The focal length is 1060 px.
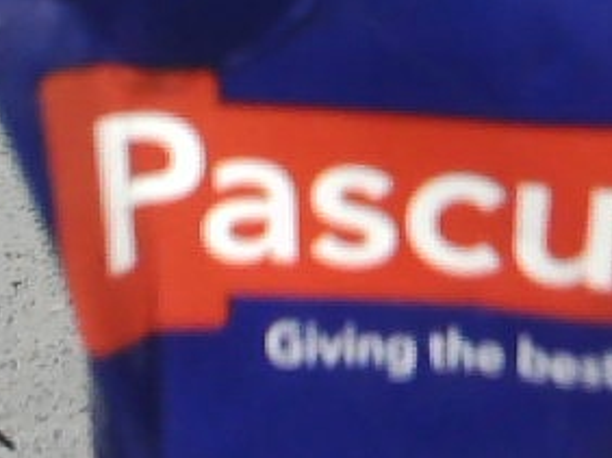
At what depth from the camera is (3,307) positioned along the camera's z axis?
294 millimetres

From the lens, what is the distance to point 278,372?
8.0 centimetres

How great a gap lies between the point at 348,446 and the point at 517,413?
0.043ft

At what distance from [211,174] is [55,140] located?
0.035 ft

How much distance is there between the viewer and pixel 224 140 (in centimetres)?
7.1

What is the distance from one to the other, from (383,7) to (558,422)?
35 millimetres

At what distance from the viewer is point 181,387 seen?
0.081m

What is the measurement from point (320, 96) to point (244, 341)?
0.79 inches

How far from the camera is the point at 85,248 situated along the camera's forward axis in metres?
0.076

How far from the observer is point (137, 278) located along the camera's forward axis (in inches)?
3.01

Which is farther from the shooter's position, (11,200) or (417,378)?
(11,200)

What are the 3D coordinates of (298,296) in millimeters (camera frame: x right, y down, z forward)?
(-1, 5, 77)

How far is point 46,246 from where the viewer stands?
1.022 feet

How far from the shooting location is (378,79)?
0.223 feet

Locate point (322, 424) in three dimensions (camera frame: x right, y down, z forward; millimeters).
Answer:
(1, 15, 82)

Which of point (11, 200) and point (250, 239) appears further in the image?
point (11, 200)

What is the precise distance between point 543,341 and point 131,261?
3.0 cm

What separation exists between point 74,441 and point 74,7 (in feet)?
0.686

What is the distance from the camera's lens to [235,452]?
84 mm

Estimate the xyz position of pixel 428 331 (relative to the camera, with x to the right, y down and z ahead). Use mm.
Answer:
(9, 7, 77)
